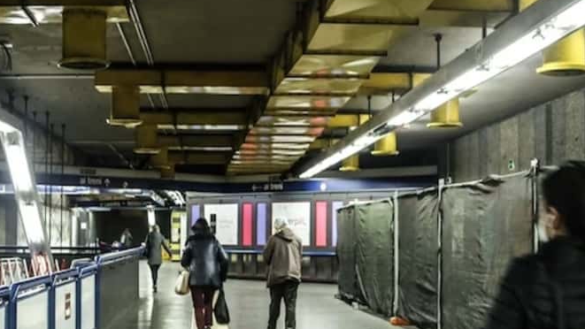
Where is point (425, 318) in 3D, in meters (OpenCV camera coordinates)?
(1.78, 2.09, 9.90)

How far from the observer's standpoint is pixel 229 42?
9.67m

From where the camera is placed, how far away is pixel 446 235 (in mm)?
9100

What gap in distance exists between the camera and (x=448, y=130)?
18438 millimetres

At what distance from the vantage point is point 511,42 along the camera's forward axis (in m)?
7.04

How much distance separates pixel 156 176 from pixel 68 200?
9.66m

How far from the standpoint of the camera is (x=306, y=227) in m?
21.5

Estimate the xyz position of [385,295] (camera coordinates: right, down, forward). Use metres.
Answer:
(1.50, 2.15, 11.92)

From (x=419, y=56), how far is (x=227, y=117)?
15.4 feet

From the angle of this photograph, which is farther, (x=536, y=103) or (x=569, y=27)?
(x=536, y=103)

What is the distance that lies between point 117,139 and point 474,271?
13.2 m

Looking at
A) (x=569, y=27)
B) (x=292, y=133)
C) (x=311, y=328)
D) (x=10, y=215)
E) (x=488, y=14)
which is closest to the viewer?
(x=569, y=27)

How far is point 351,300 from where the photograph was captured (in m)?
14.6

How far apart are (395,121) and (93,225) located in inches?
1438

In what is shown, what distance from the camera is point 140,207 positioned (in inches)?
1504

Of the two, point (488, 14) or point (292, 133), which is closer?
point (488, 14)

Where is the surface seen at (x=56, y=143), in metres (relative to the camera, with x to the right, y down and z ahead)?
(-6.44, -0.58, 19.34)

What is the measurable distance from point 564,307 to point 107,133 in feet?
57.3

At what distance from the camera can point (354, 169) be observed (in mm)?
20857

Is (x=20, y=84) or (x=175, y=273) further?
(x=175, y=273)

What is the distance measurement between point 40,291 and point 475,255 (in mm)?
4636

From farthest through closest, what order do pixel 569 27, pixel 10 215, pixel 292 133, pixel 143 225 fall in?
pixel 143 225
pixel 10 215
pixel 292 133
pixel 569 27

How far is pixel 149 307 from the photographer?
13.6 meters
